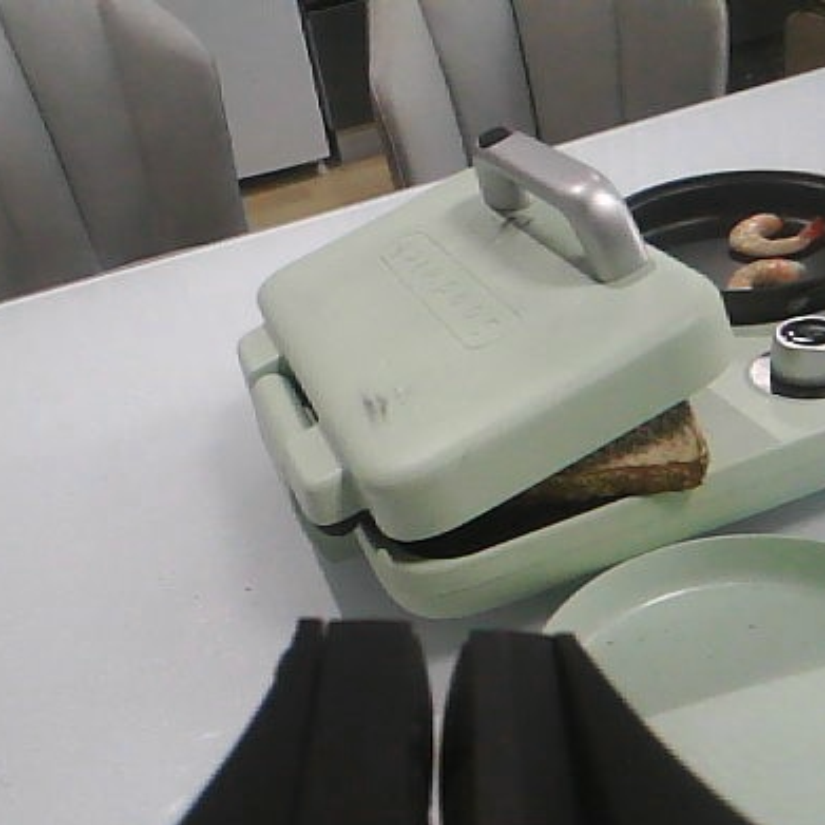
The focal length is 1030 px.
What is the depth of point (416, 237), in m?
0.54
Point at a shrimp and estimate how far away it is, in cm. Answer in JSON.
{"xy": [752, 237], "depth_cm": 59.9}
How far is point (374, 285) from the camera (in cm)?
51.9
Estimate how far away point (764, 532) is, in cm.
47.9
